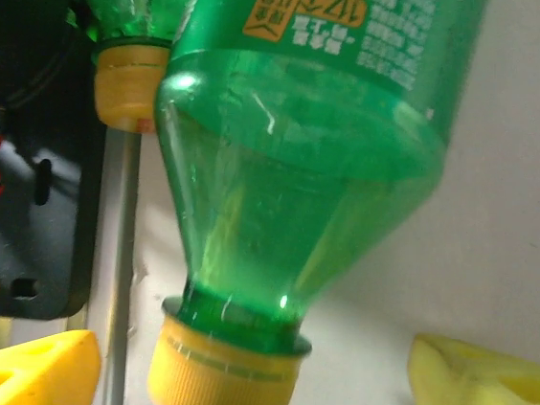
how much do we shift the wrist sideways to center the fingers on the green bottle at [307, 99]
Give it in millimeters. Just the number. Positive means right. 7
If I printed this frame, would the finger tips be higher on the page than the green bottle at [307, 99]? no
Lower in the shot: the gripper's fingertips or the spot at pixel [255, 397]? the spot at pixel [255, 397]
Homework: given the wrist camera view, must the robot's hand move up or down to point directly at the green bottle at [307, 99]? up
